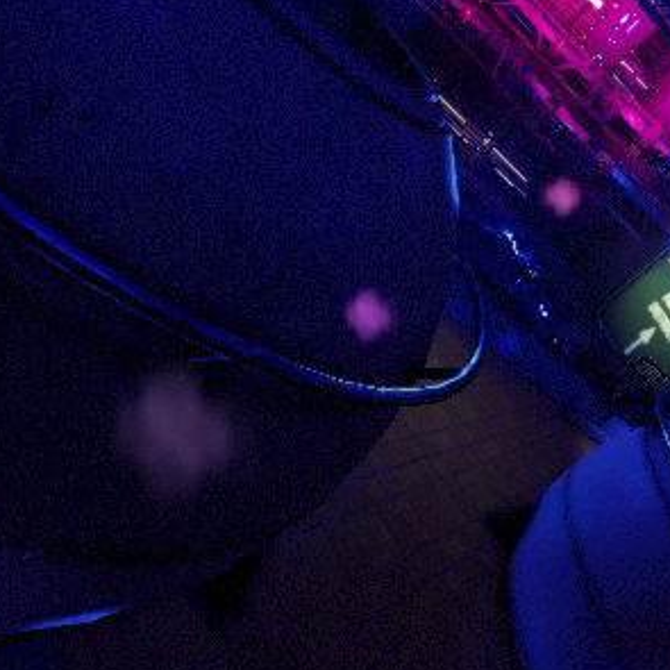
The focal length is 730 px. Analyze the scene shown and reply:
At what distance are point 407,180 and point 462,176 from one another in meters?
28.3

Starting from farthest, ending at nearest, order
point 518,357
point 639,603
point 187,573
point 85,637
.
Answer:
point 518,357
point 639,603
point 85,637
point 187,573

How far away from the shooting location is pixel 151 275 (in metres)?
4.65

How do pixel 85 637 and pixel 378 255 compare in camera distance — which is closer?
pixel 378 255

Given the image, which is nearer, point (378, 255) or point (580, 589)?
point (378, 255)

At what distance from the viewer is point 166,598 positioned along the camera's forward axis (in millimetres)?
7984

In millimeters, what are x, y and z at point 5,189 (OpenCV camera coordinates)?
(-1742, -828, 4338)

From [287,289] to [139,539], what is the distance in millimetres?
2040

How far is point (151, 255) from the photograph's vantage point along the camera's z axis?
4613 mm

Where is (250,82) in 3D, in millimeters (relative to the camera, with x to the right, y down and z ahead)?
(-524, -1665, 4790)

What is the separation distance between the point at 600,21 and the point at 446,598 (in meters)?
37.7

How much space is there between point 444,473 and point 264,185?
941cm

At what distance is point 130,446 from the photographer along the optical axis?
16.6 ft

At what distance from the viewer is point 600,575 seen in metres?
10.1

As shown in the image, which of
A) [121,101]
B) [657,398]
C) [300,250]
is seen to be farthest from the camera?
[657,398]

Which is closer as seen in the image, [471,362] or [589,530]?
[471,362]

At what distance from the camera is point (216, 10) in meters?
4.73

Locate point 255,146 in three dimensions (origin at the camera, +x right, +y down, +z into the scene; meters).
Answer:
(-0.48, -1.24, 4.78)

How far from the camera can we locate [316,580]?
948 cm

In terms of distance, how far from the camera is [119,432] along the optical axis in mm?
4965

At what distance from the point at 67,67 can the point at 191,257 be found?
50.3 inches

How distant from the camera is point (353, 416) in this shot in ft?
20.3

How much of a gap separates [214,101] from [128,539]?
3.05 m
